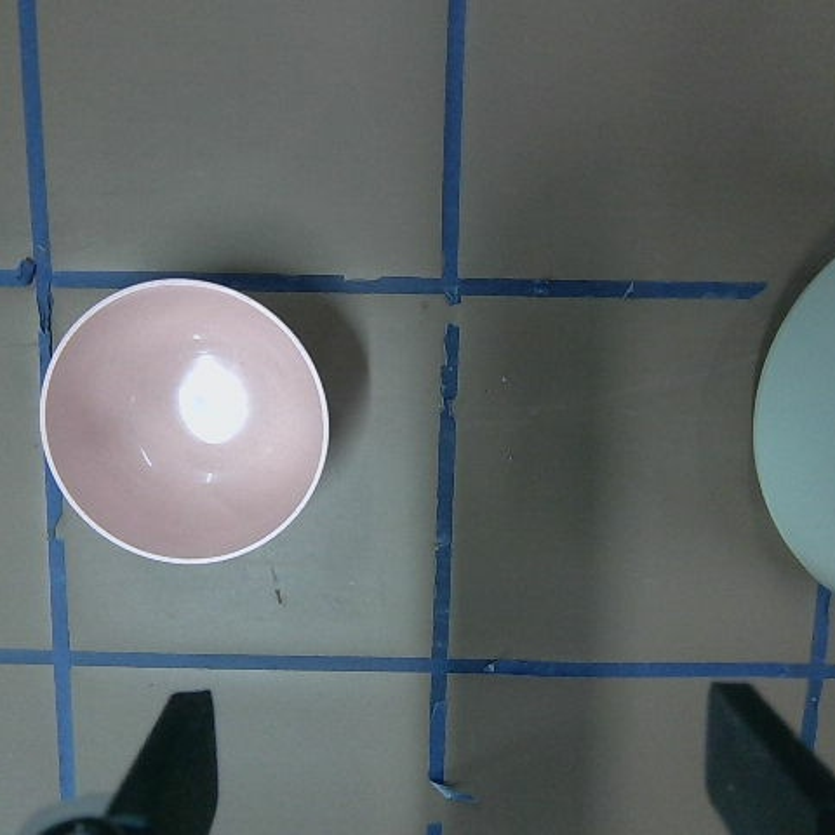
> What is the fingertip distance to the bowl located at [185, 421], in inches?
13.8 in
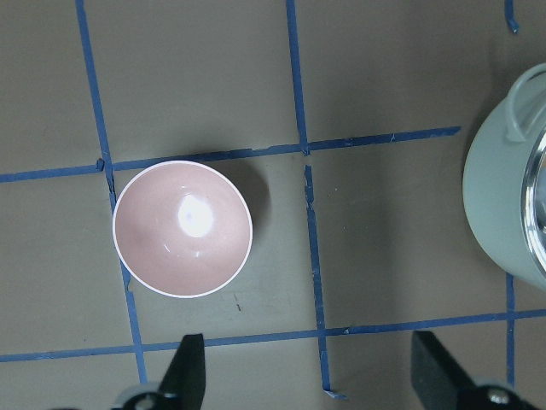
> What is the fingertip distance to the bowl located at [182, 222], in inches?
13.7 in
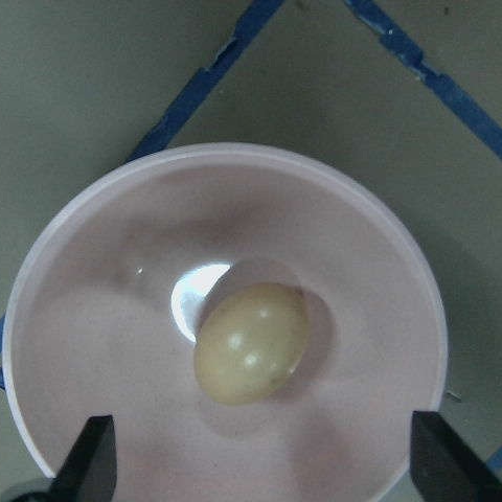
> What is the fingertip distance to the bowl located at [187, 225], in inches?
3.4 in
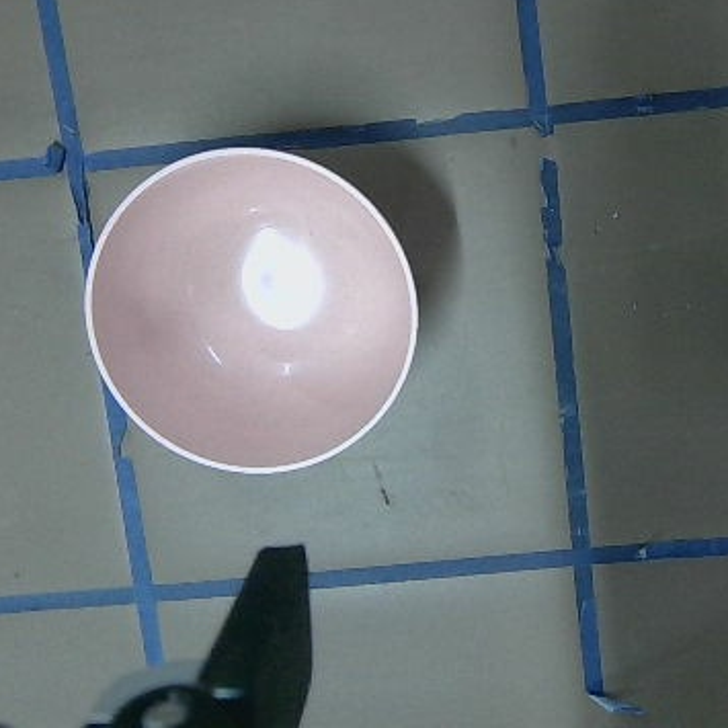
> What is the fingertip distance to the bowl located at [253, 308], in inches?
13.9 in
